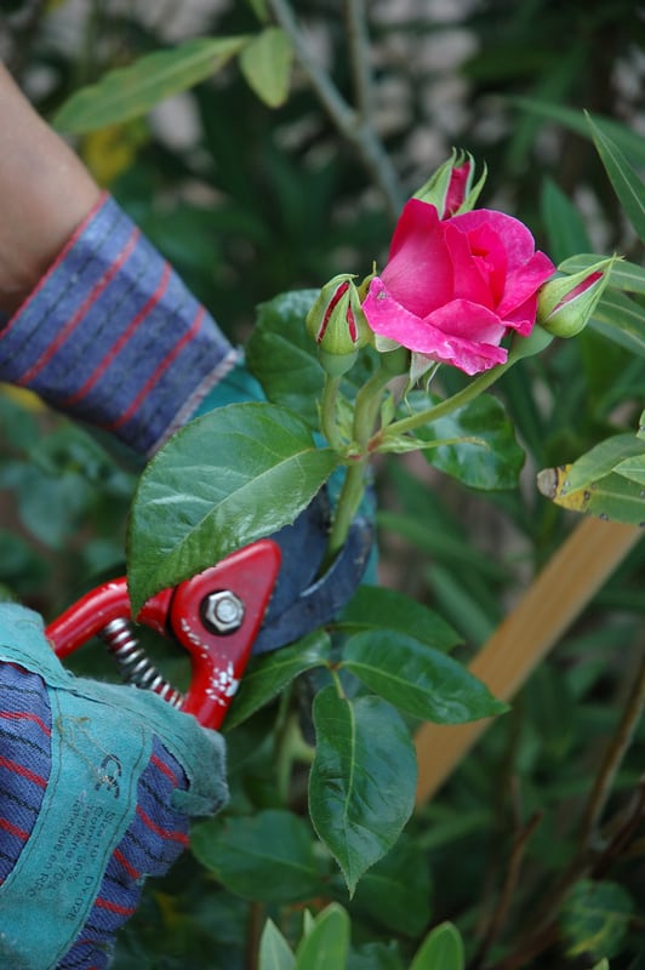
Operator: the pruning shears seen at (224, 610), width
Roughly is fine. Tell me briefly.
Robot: Probably around 2 inches.
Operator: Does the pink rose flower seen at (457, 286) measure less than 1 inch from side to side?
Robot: nope
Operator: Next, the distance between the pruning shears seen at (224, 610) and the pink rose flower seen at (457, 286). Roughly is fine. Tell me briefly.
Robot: 7 inches or so.
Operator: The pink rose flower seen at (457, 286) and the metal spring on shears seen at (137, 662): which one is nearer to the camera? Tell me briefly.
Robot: The pink rose flower is nearer.
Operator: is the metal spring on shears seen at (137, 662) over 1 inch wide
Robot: nope
